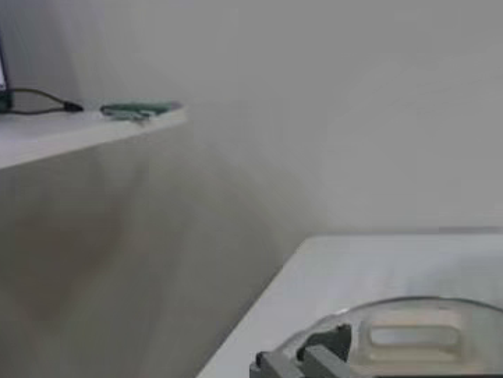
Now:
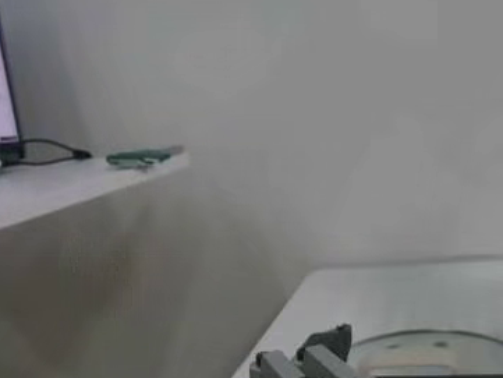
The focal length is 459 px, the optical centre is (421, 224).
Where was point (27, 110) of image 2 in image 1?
[14, 59]
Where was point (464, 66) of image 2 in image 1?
[472, 30]
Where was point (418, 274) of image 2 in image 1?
[416, 242]
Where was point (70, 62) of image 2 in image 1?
[60, 9]
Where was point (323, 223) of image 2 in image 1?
[322, 188]
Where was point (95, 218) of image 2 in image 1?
[87, 175]
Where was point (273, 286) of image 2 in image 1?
[269, 251]
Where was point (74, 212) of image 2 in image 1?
[65, 169]
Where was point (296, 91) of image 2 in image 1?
[297, 50]
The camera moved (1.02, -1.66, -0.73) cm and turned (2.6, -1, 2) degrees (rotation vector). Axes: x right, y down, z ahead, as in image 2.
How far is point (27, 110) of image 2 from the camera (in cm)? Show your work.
Same point in image 1: (14, 59)
Lens distortion: too large to triangulate
Estimated depth ≈ 70.4 cm
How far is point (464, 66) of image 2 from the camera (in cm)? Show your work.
Same point in image 1: (472, 30)
Lens distortion: small
Corrected for the turn = (472, 30) rotated by (-2.6, 1, -2) degrees = (473, 52)
Parallax in y = 52 - 66 = -14 px
Pixels from centre = 52 - 224 = -172 px
Depth = (focal length * move down - pixels from centre * move ahead) / parallax = (459 * (-1.66) - (-172) * (-0.73)) / (-14) = (-761.94 - 125.56) / (-14) = -887.5 / (-14) = 63.4 cm
